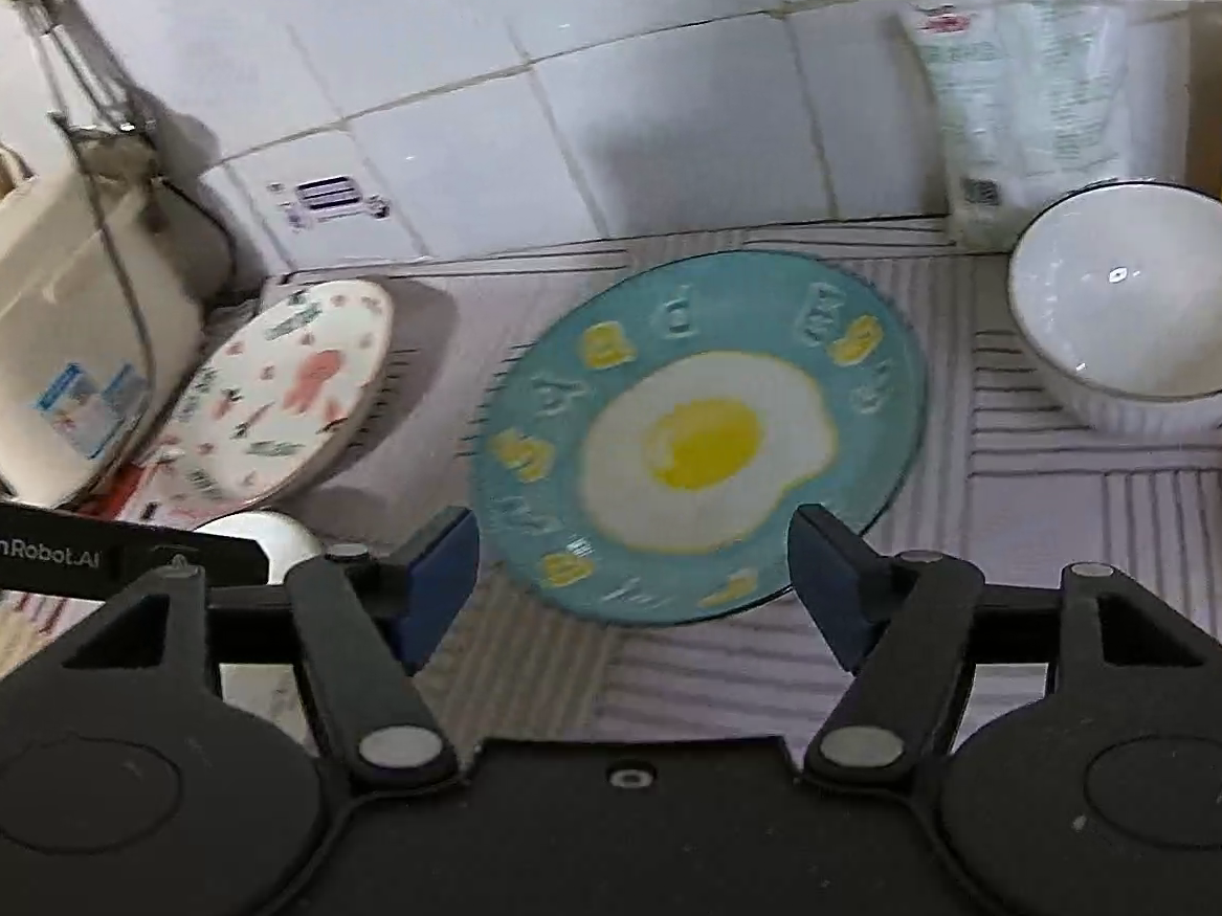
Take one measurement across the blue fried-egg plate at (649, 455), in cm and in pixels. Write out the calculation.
True span ≈ 19.6 cm
Edges: (513, 571), (882, 300)
Span in pixels = sqrt((882 - 513)^2 + (571 - 300)^2) = 458 px
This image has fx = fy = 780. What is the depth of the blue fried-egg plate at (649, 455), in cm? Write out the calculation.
Distance = focal length * true span / span in pixels = 780 * 19.6 / 458 = 33.4 cm
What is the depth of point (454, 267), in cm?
52.8
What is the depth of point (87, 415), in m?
0.487
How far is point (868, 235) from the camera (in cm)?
41.2
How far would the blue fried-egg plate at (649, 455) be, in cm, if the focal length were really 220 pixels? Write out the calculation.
Distance = focal length * true span / span in pixels = 220 * 19.6 / 458 = 9.4 cm
